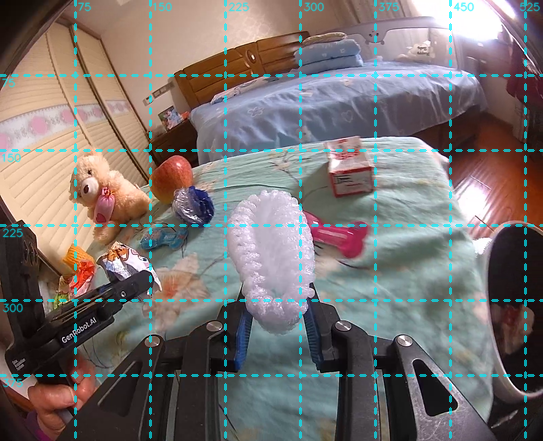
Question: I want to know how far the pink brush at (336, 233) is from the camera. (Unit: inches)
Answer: About 7.0 in

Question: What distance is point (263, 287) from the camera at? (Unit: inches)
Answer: About 3.7 in

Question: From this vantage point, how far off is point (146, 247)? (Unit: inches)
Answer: About 11.3 in

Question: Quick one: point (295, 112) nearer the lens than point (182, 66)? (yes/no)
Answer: Yes

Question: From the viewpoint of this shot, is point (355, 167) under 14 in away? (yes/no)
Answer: Yes

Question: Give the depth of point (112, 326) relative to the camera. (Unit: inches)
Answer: About 7.8 in

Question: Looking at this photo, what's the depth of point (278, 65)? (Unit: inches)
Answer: About 75.5 in

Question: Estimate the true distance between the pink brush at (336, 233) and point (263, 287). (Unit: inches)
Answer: About 4.2 in

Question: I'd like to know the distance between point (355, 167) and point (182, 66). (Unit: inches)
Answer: About 101.1 in

